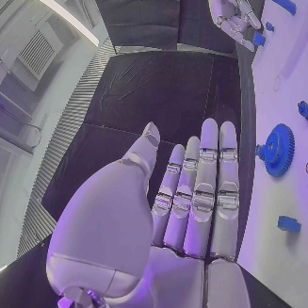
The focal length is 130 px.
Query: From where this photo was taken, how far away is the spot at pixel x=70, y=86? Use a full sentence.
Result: Along the camera's viewing axis, the spot at pixel x=70, y=86 is 1.621 meters out.
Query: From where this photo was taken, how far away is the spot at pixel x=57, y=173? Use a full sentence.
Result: Along the camera's viewing axis, the spot at pixel x=57, y=173 is 1.099 meters out.
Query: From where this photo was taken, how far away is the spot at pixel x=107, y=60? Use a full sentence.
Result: Along the camera's viewing axis, the spot at pixel x=107, y=60 is 1.576 meters out.
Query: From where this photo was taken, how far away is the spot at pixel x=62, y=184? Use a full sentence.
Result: Along the camera's viewing axis, the spot at pixel x=62, y=184 is 1.019 meters out.
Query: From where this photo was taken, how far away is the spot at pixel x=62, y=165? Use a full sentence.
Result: Along the camera's viewing axis, the spot at pixel x=62, y=165 is 1.114 meters out.
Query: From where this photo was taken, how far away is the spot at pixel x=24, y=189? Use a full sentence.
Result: Along the camera's viewing axis, the spot at pixel x=24, y=189 is 1.228 meters out.
